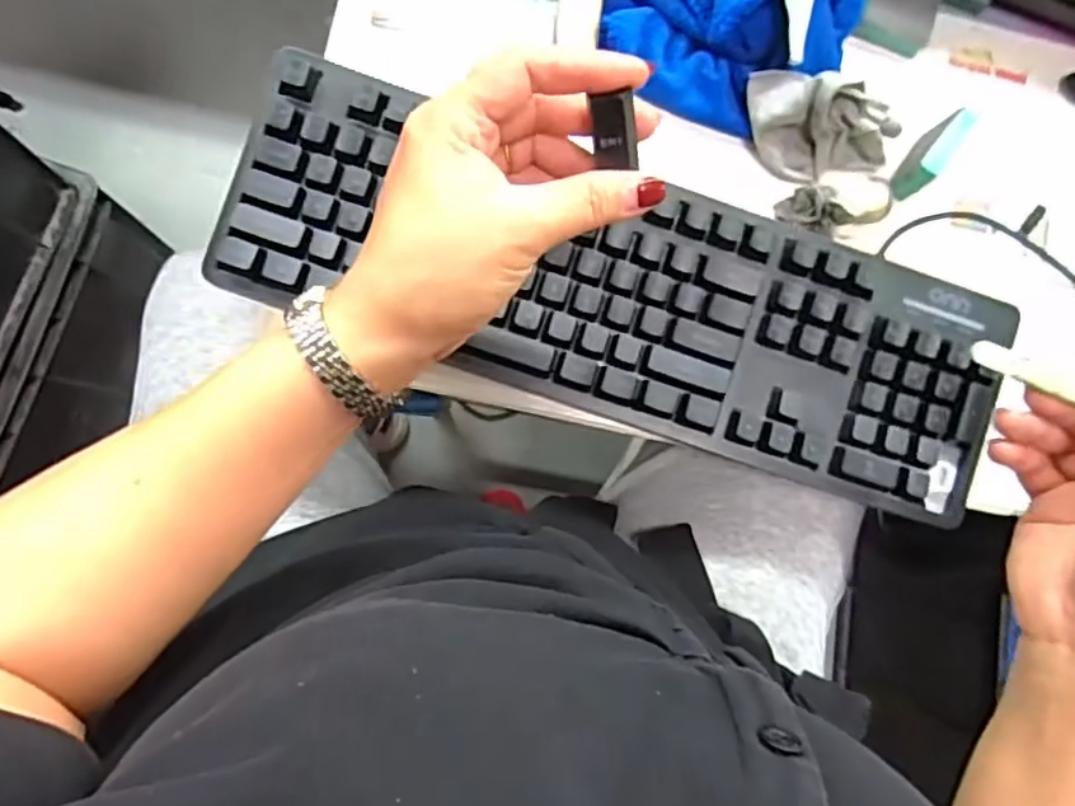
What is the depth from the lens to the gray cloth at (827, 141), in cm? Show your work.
Edges: (825, 72), (826, 233)
True size parallel to the image plane ≈ 9.1 cm
Apparent size = √((826 - 825)² + (233 - 72)²) = 161 px
Focal length ≈ 730 px
Depth = focal length × true size / apparent size = 730 × 9.1 / 161 = 41.3 cm
